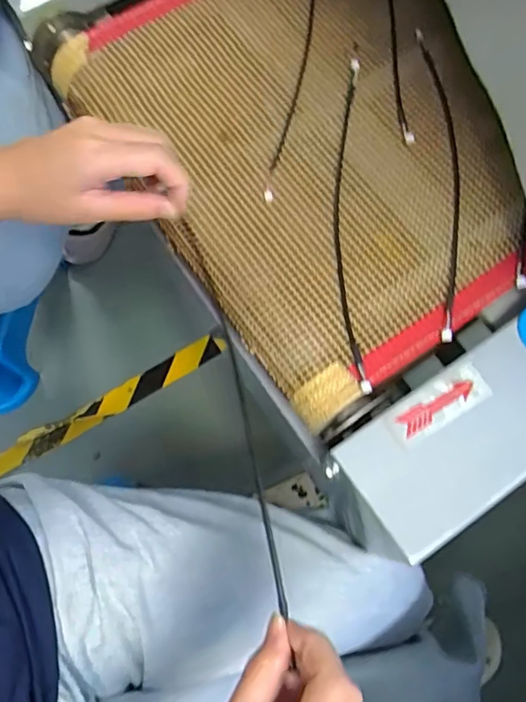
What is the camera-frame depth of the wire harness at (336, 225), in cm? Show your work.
Opposite edges: (351, 56), (364, 394)
Physical span across the line of sight ≈ 25.6 cm
Apparent span = √((364 − 351)² + (394 − 56)²) = 338 px
Focal length ≈ 530 px
Distance from the camera = focal length × physical span ÷ apparent span = 530 × 25.6 ÷ 338 = 40.1 cm
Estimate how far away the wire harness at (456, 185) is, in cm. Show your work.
Opposite edges: (421, 31), (449, 343)
Physical span across the line of sight ≈ 24.4 cm
Apparent span = √((449 − 421)² + (343 − 31)²) = 313 px
Distance from the camera = focal length × physical span ÷ apparent span = 530 × 24.4 ÷ 313 = 41.3 cm
